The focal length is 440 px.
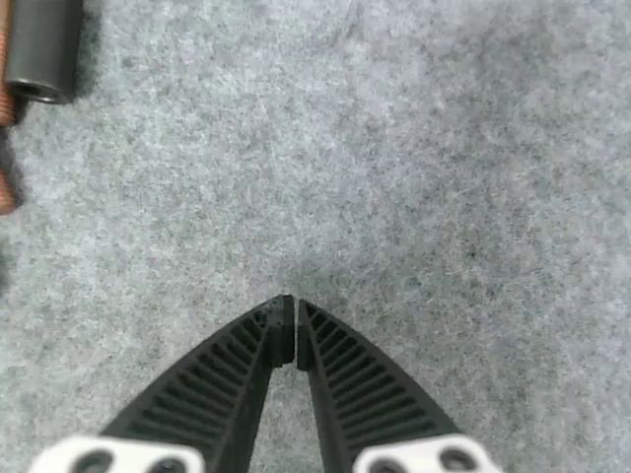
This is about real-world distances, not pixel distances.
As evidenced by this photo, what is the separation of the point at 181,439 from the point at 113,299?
7.0 centimetres

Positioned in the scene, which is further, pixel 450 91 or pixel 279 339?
pixel 450 91

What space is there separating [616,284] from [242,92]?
13.3cm

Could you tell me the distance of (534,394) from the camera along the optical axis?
0.14m

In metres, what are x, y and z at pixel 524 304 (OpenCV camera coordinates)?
(0.062, 0.021, 0.139)

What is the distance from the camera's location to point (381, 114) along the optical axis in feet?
0.47

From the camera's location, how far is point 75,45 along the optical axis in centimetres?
13.8

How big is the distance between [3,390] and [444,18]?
0.588ft

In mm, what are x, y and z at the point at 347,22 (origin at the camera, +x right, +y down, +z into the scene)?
(7, -70, 145)

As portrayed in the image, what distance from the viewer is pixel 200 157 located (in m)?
0.14

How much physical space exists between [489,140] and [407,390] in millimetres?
88

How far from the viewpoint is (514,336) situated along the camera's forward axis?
138mm

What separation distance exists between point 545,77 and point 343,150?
70 mm

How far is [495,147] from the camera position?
5.62 inches

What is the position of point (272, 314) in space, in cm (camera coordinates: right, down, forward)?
(-1.4, 2.1, 11.7)

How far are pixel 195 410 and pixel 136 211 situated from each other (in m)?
0.07

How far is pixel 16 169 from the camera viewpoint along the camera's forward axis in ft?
0.45

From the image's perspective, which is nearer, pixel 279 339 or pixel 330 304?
pixel 279 339

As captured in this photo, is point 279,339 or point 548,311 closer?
point 279,339

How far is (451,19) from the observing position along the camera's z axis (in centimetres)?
14.6

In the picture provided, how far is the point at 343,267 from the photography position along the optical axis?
0.453ft
